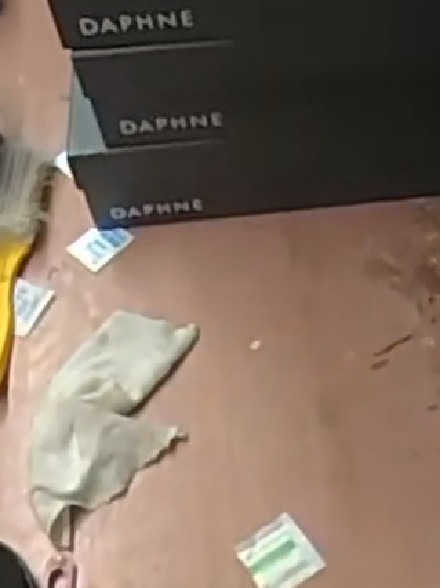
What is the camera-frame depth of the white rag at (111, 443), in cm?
74.3
